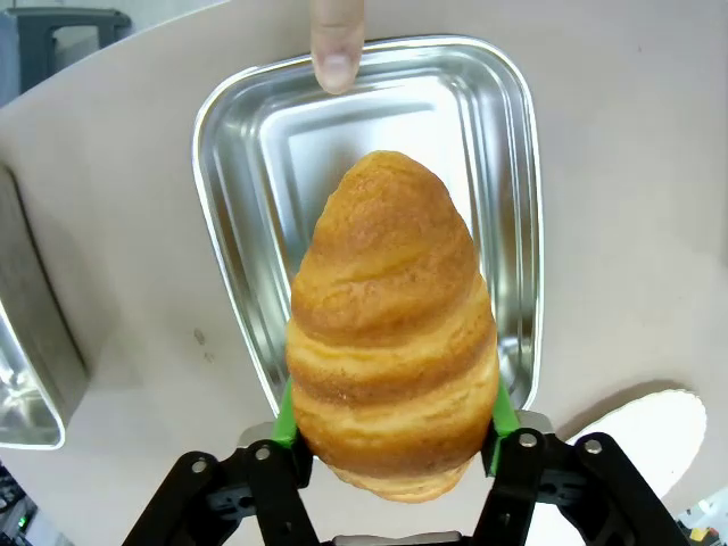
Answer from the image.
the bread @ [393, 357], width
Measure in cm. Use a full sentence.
The bread @ [393, 357] is approximately 5.7 centimetres in width.

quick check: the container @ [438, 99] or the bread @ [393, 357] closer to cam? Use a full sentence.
Depth-wise, of the container @ [438, 99] and the bread @ [393, 357], the nearer is the bread.

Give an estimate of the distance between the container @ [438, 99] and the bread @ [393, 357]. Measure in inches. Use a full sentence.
Taking depth into account, the container @ [438, 99] and the bread @ [393, 357] are 5.1 inches apart.

